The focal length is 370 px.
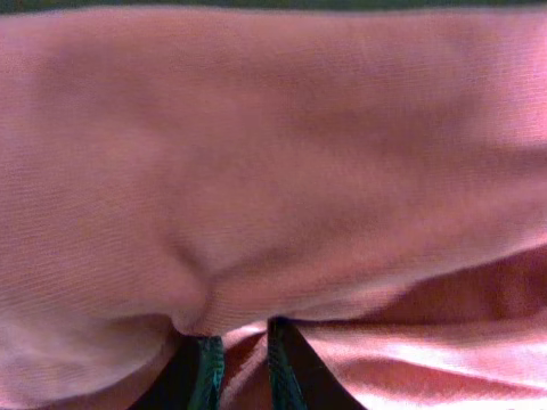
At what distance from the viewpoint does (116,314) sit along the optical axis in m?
0.08

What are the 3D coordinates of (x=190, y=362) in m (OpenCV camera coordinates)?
(-0.016, 0.031, 0.071)

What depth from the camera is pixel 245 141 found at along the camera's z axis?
0.270 ft

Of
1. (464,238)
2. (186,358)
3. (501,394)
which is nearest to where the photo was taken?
(186,358)

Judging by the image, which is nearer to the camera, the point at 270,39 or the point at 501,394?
the point at 270,39

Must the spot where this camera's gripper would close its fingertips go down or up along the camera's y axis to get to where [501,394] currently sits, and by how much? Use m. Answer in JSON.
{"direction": "down", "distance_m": 0.024}

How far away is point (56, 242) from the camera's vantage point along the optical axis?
75mm

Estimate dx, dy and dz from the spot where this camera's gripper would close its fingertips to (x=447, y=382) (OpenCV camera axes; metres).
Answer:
(0.060, 0.019, 0.018)

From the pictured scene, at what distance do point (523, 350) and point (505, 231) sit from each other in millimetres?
37

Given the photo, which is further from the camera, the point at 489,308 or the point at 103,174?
the point at 489,308

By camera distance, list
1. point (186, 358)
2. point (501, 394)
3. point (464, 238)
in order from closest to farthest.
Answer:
point (186, 358), point (464, 238), point (501, 394)

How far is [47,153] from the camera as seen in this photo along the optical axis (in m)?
0.07

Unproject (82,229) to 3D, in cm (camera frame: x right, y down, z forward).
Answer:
(-4.1, 0.5, 7.6)

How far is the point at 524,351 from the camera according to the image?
0.11m

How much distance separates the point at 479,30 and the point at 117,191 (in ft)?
0.29

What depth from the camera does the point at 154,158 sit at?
0.08m

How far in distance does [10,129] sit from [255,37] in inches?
2.15

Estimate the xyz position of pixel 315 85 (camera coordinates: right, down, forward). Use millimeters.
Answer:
(9, -26, 82)

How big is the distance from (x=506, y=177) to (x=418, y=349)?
5.1 centimetres

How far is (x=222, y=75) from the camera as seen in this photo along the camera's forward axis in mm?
78

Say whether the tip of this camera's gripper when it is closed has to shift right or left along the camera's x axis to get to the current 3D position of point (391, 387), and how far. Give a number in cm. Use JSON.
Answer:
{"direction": "right", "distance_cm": 4.3}

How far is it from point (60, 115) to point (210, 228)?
4.0cm

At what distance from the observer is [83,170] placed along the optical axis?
75mm

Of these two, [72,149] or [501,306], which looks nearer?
[72,149]

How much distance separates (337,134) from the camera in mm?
86

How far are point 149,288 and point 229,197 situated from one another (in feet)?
0.09

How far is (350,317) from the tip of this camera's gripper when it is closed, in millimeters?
30
